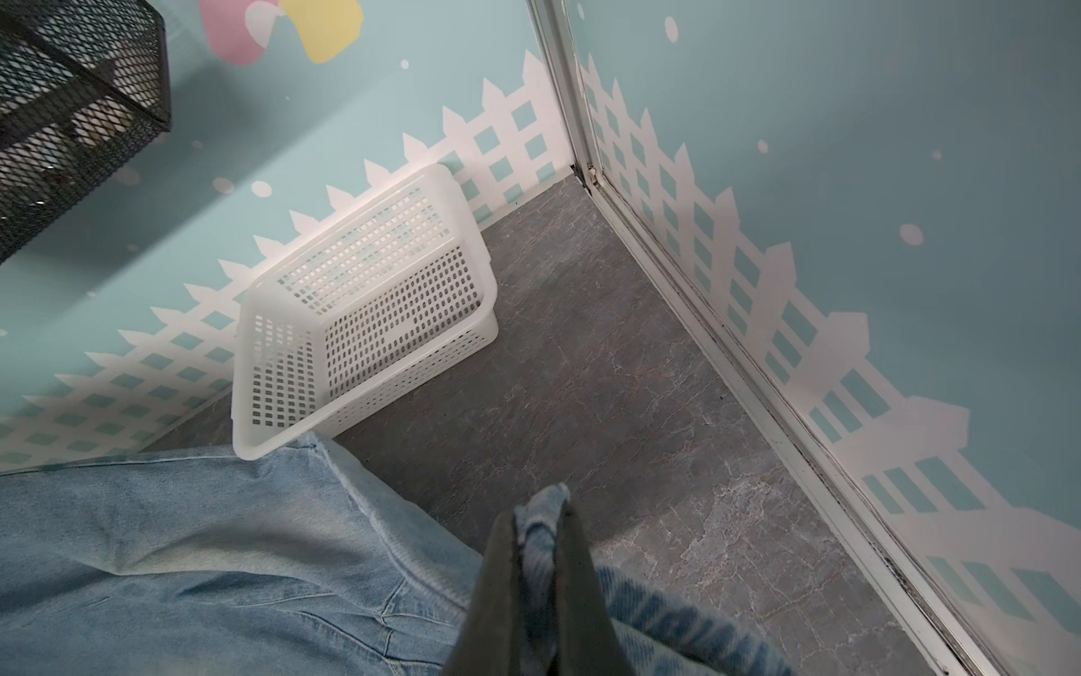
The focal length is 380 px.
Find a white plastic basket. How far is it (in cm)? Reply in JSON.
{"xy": [369, 311], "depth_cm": 59.9}
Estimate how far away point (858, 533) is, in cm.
31.6
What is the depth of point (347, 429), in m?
0.52
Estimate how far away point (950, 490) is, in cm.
22.8
